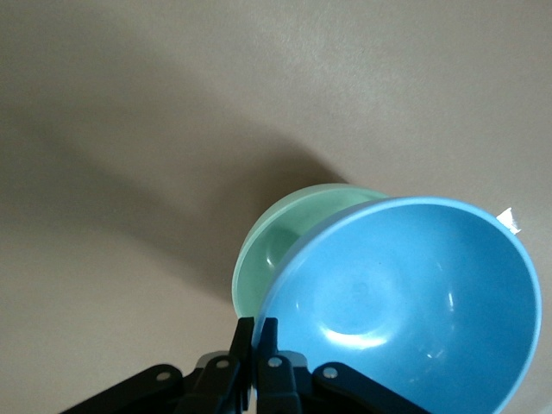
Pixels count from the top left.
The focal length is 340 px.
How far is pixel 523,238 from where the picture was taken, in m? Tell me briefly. Around 0.300 m.
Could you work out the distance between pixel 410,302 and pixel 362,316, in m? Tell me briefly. Around 0.026 m.
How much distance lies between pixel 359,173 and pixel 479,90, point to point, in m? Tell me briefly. roughly 0.104 m
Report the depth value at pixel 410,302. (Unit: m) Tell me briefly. Pixel 410,302 sits about 0.179 m away.
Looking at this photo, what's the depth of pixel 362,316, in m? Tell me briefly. 0.181 m.
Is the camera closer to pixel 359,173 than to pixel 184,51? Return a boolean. False
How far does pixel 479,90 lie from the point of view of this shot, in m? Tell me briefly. The depth is 0.240 m.
